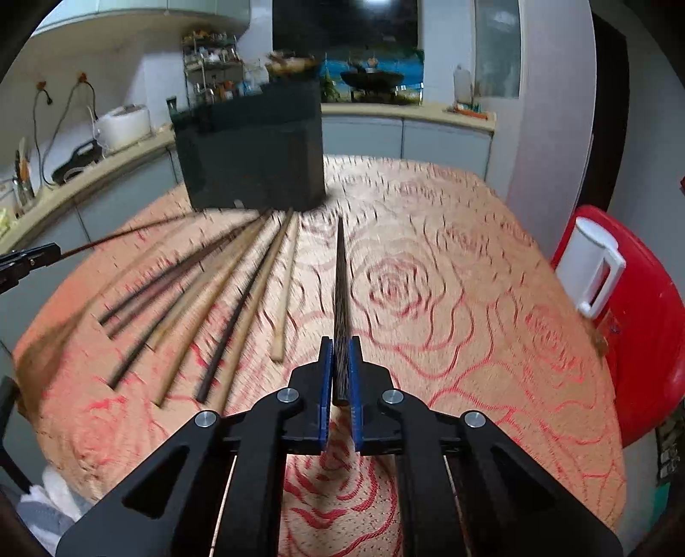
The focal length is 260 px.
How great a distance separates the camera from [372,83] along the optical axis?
98.3 cm

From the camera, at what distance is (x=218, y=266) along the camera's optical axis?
24.3 cm

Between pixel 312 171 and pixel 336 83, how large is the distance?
4.796 feet

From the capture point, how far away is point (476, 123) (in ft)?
2.730

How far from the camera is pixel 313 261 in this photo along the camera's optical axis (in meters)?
0.247

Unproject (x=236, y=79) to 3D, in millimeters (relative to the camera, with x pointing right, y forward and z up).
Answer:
(-685, 1261, 1335)

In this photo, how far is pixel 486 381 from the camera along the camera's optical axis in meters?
0.145

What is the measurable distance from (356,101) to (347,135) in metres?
0.247

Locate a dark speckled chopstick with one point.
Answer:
[341, 300]

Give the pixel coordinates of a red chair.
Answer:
(642, 334)

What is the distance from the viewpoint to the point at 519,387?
13.7cm

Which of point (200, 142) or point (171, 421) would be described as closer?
point (171, 421)

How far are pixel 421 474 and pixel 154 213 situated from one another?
1.676ft

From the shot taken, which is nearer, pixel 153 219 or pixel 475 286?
pixel 475 286

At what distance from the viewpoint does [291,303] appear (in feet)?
0.671

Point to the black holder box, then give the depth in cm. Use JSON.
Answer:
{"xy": [253, 159], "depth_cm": 28.8}

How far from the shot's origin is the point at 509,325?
0.179 metres

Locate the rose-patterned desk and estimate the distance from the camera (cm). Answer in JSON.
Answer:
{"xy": [471, 300], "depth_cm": 20.2}

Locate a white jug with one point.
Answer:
[591,266]

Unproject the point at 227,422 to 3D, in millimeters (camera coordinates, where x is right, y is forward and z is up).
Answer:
(-32, 62, -40)

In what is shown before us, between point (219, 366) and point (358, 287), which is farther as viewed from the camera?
point (358, 287)

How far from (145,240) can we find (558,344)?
0.494 m
